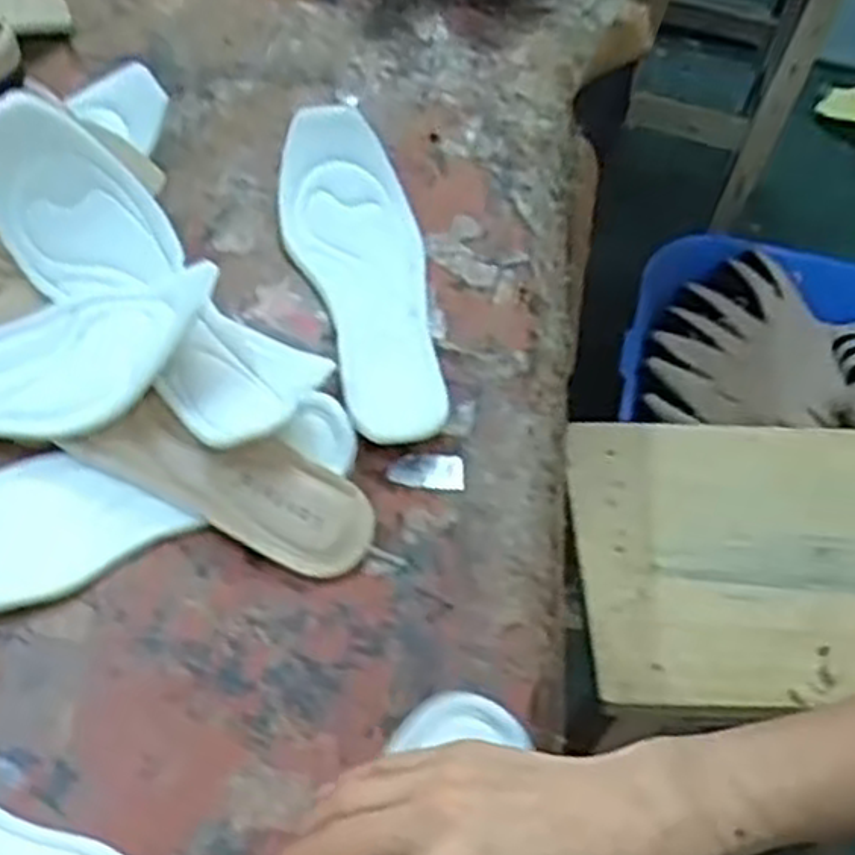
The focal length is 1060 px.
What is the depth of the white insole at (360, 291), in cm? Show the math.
Opposite edges: (302, 109), (430, 438)
True size ≈ 20.2 cm
Apparent size = √((430 - 302)² + (438 - 109)²) = 353 px
Distance = focal length × true size / apparent size = 1060 × 20.2 / 353 = 60.7 cm
